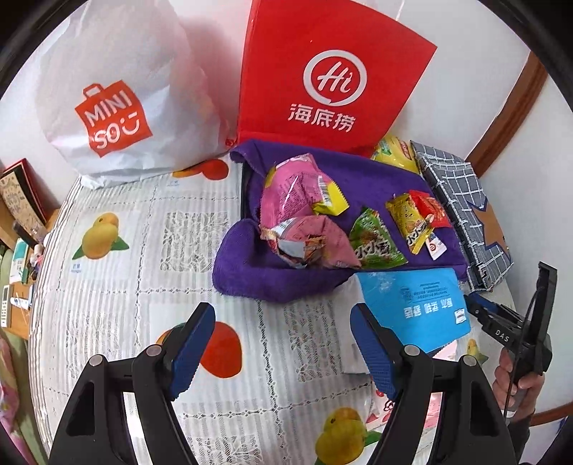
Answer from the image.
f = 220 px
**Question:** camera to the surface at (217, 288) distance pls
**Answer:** 8 in or so.

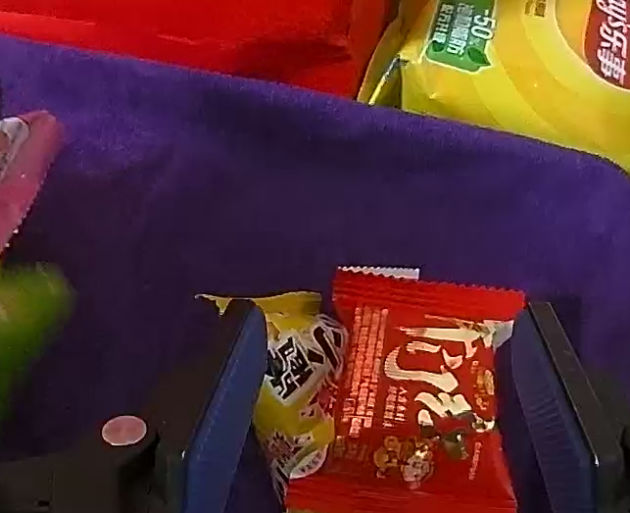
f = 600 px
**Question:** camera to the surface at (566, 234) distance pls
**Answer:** 8 in or so.

